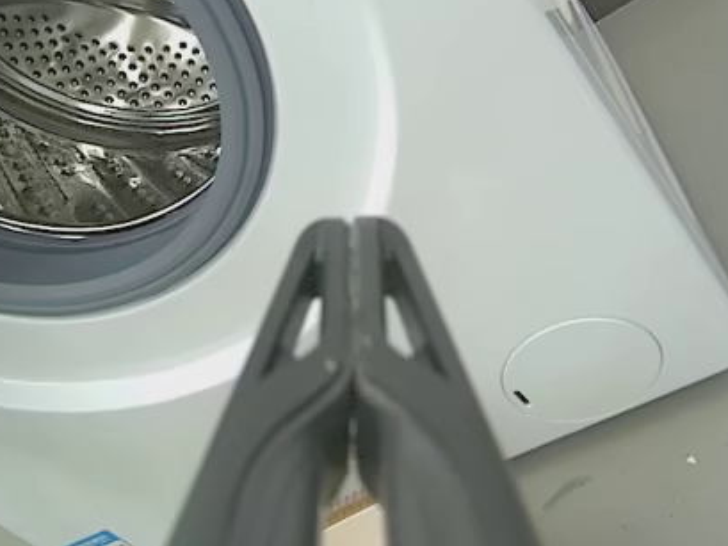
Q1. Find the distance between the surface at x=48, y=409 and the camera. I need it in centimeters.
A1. about 67.3 cm

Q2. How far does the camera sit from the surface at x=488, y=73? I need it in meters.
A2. about 0.483 m

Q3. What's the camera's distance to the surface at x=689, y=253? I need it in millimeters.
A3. about 574 mm

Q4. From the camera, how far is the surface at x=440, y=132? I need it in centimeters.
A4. about 50.7 cm

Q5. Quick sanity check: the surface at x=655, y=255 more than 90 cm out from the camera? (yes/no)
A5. no

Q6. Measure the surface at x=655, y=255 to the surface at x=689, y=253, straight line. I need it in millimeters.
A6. about 22 mm

